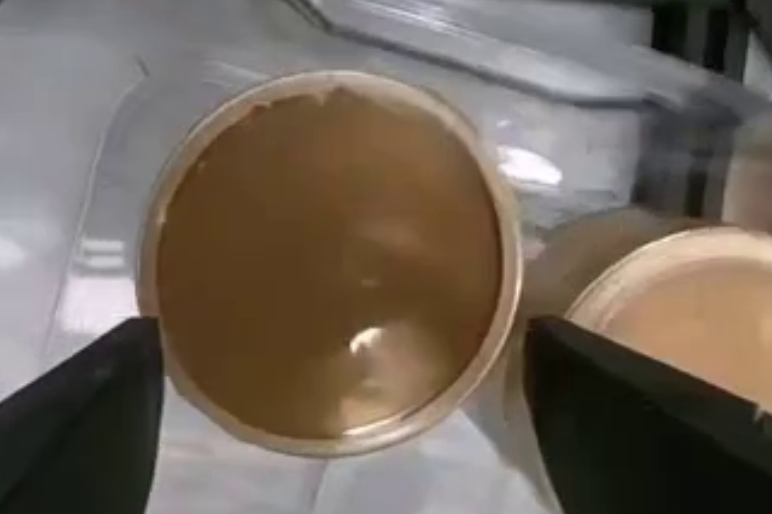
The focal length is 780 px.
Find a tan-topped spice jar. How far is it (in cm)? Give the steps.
Position in the image: (334, 290)
Opposite edges: (287, 452), (377, 76)
Span in the image = √((377 - 287)² + (452 - 76)²) = 387 px
Real span ≈ 5.8 cm
Distance from the camera = focal length · real span / span in the image = 780 · 5.8 / 387 = 11.7 cm
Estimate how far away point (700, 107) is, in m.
0.231
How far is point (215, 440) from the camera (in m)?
0.237
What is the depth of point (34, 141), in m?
0.224
